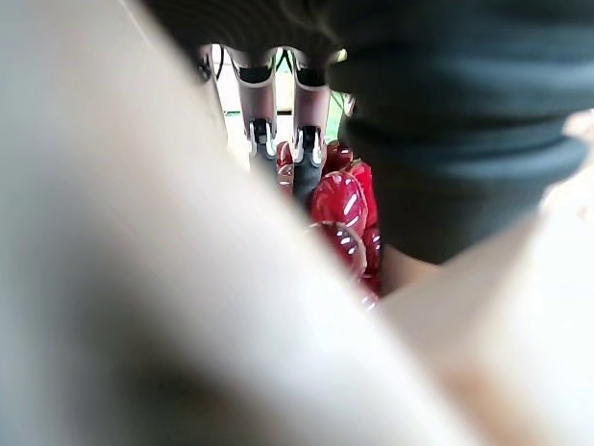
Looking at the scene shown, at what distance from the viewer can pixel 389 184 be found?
0.074 metres

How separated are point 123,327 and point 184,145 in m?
0.043

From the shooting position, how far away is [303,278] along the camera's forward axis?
6.5 cm

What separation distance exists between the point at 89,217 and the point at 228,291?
0.033m

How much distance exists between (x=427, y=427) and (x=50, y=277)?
0.078 m

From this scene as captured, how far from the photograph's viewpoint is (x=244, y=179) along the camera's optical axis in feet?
0.244

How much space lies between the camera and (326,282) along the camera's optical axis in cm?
6.7

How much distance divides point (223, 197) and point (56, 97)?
0.042 m

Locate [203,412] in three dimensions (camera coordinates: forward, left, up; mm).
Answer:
(57, 18, -37)

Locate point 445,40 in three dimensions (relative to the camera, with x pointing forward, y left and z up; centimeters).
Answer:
(5.3, -2.5, 3.1)

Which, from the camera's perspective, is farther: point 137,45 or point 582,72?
point 137,45

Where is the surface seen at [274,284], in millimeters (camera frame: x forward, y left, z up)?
(63, 5, -13)

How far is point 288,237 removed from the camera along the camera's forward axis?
6.9cm

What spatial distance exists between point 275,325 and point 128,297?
0.101 feet

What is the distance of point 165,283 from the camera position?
63 mm

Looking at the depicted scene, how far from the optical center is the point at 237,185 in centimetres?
7.3

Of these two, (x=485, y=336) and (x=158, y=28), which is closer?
(x=485, y=336)

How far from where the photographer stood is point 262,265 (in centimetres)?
6.4

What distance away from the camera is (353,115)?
75 mm

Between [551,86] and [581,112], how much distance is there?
0.57 inches

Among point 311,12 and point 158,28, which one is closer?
point 311,12
